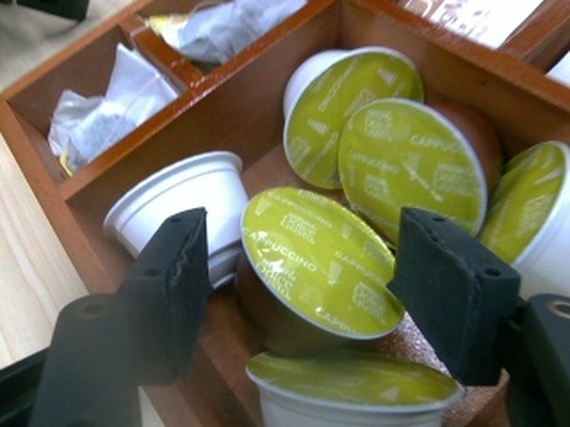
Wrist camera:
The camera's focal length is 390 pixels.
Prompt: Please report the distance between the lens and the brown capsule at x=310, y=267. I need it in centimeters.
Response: About 10.4 centimeters.

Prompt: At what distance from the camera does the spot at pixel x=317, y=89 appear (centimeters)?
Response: About 12.7 centimeters.

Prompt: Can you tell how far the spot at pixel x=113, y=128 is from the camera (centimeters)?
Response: About 14.8 centimeters.

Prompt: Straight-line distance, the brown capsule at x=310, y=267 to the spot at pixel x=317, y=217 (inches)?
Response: About 0.8 inches.

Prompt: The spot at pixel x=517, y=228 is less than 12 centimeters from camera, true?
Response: Yes.

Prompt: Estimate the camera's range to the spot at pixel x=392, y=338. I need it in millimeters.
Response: About 130 millimeters.

